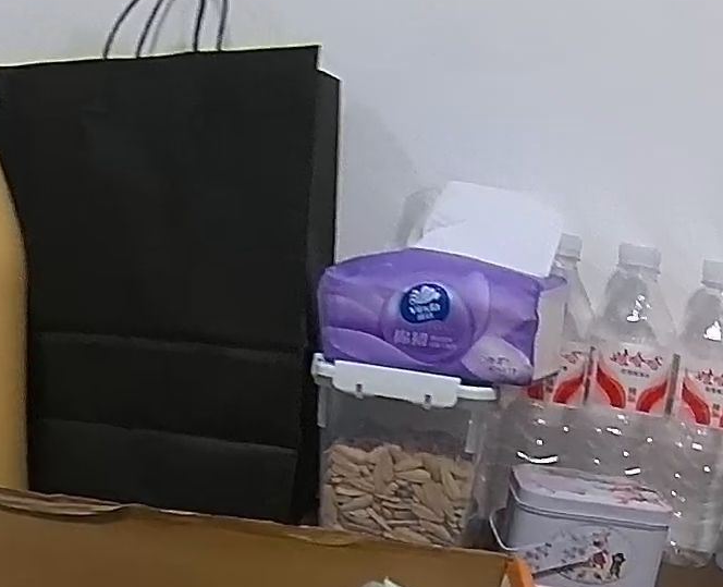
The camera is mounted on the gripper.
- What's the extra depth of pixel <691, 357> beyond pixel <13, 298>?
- Something like 9.9 centimetres.
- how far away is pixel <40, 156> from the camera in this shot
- Somewhere near 54.8 centimetres.
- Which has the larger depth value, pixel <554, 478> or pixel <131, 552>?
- I'd go with pixel <554, 478>.
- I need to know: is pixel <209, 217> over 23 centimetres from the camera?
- yes
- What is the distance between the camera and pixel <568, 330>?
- Depth: 57.2 centimetres.
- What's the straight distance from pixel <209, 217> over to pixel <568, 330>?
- About 26.1 centimetres apart.
